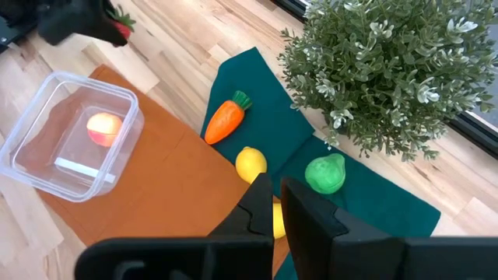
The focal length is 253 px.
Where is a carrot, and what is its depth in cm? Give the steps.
Pixel: (225, 118)
Edge pixels: (206, 142), (246, 96)
Size in the image = sqrt((246 - 206)**2 + (142 - 96)**2) = 61 px
True size ~ 9.2 cm
Depth = focal length * true size / size in the image = 253 * 9.2 / 61 = 38.2 cm
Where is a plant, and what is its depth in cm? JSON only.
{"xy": [389, 69], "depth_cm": 20.7}
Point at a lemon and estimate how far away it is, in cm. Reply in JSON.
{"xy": [251, 164], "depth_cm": 34.4}
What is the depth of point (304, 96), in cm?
26.4
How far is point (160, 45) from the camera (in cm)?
47.1
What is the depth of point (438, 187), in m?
0.339
